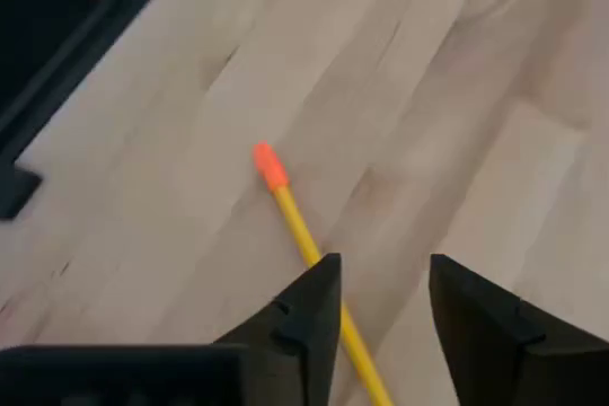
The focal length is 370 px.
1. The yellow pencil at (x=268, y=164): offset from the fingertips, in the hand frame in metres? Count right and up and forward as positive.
-0.053, +0.012, +0.081
